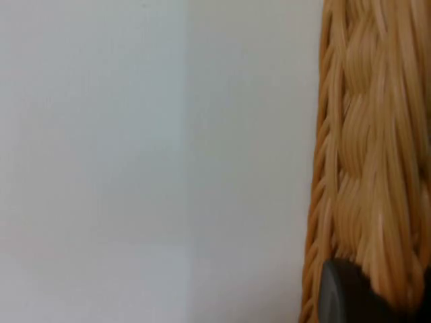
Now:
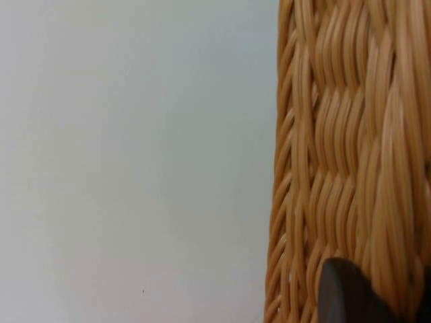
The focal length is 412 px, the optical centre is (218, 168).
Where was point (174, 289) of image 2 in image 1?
[26, 45]
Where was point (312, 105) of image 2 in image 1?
moved
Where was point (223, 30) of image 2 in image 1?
out of view
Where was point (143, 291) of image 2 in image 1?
out of view
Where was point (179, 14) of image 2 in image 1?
out of view
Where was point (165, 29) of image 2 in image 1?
out of view
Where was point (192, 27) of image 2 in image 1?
out of view
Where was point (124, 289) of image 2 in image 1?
out of view
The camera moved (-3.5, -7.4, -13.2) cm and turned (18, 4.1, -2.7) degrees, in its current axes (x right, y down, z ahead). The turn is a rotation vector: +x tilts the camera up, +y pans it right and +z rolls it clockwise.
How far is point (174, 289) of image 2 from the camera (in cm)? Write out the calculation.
Match in image 1: (26, 45)
Lens distortion: small
With the camera's turn undone = (26, 45) rotated by (-18, -4.1, 2.7) degrees = (2, 167)
Parallax in x = 2 - 174 = -172 px
Pixels from centre = 2 - 218 = -216 px
Depth = (focal length × move right - pixels from centre × move ahead) / parallax = (412 × (-3.5) - (-216) × (-13.2)) / (-172) = (-1442 - 2851.2) / (-172) = -4293.2 / (-172) = 25.0 cm
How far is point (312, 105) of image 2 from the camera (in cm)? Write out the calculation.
Match in image 1: it moved, so can't triangulate
Estimated depth ≈ 12.4 cm
